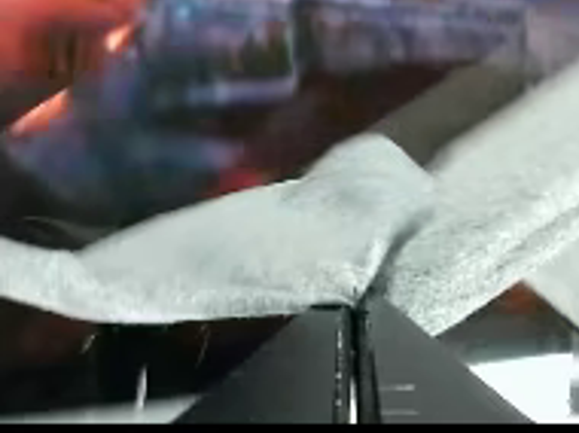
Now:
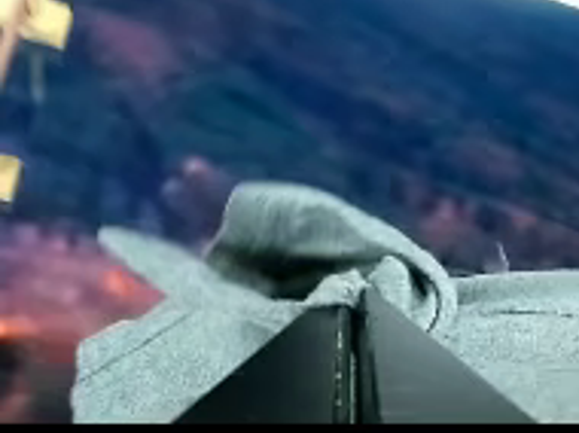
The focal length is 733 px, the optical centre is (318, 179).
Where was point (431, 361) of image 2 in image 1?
on the gripper
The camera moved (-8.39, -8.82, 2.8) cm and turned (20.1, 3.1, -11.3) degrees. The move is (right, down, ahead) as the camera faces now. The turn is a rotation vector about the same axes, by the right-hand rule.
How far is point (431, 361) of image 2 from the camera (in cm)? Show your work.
Match in image 1: it moves with the camera, so can't triangulate
Depth ≈ 11.9 cm
